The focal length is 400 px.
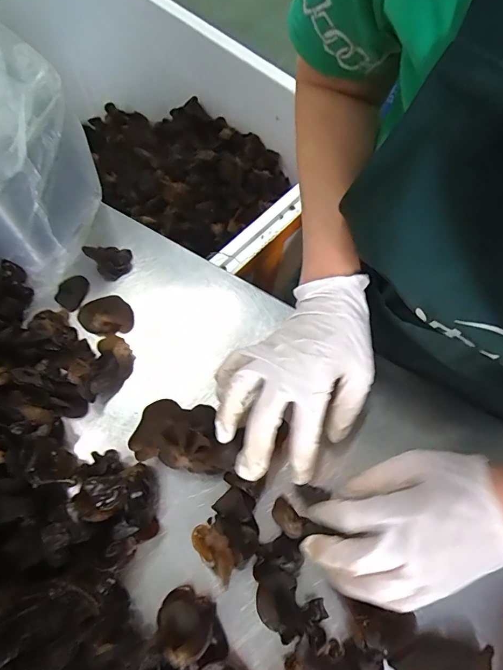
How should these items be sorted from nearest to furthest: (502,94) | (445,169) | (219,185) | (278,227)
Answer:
(502,94), (445,169), (278,227), (219,185)

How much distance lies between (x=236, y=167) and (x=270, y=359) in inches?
17.50

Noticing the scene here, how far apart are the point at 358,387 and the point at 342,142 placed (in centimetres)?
20.7

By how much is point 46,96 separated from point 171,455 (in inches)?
11.01

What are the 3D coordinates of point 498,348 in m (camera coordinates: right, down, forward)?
(0.152, 0.009, 0.253)

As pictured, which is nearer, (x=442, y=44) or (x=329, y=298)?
(x=442, y=44)

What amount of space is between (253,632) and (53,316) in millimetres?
306

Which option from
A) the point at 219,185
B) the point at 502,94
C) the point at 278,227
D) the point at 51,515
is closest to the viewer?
the point at 502,94

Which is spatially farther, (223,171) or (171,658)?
(223,171)

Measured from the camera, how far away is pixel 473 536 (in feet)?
0.777

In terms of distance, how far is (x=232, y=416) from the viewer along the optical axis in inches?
11.99

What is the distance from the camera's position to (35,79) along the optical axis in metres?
0.281

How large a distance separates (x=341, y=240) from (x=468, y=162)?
0.138m

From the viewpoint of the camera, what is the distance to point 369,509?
0.256 meters

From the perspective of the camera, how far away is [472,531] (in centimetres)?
23.8

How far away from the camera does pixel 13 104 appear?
27.4 cm

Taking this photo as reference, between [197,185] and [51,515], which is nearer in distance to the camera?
[51,515]

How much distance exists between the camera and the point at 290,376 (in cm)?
29.7

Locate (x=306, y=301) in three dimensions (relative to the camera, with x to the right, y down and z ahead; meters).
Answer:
(0.045, -0.027, 0.338)

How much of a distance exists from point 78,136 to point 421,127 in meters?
0.296

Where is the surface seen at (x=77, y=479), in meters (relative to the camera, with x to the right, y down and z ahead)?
(-0.139, 0.115, 0.306)

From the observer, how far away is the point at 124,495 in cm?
29.5

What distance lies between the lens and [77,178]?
0.388 metres
